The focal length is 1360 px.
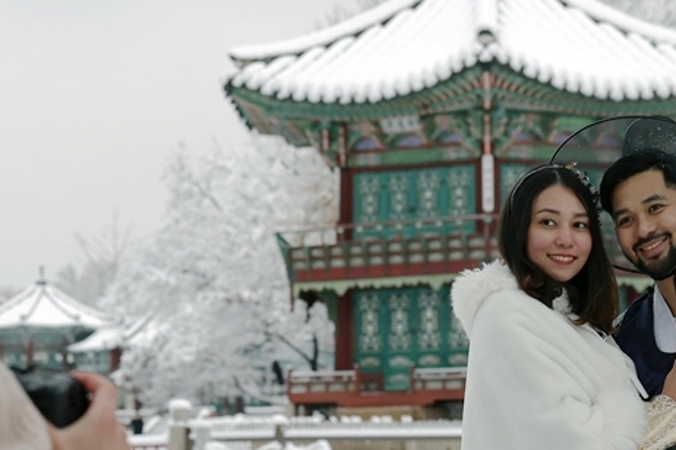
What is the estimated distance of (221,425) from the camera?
49.9 ft

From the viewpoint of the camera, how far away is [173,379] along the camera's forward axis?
28.0m

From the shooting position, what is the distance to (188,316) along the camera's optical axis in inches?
1072

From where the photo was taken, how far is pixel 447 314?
19.3 m

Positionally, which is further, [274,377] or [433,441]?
[274,377]

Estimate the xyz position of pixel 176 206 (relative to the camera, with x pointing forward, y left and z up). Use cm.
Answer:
(2827, 328, 37)

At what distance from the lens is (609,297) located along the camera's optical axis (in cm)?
325

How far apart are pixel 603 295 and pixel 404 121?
1674 cm

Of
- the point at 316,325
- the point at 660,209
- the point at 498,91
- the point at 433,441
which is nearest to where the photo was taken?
the point at 660,209

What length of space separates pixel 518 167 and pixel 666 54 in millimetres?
2826

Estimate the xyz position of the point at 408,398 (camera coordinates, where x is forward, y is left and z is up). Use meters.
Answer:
(18.83, -0.99, -2.41)

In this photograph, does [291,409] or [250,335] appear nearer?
[291,409]

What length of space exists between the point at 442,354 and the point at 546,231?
16.1 metres

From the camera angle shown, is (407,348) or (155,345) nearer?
(407,348)

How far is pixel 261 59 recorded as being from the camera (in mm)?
20642

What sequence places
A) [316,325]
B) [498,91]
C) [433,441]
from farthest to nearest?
[316,325] → [498,91] → [433,441]

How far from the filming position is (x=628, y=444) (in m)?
2.97

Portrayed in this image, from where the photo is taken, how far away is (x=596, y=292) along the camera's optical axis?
3.25 m

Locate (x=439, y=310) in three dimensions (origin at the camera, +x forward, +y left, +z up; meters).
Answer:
(19.36, -1.45, -1.22)

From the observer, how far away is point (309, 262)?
19.5 metres

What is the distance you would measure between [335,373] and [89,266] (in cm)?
3698

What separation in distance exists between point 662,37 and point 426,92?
172 inches

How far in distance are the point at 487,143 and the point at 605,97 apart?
179 centimetres
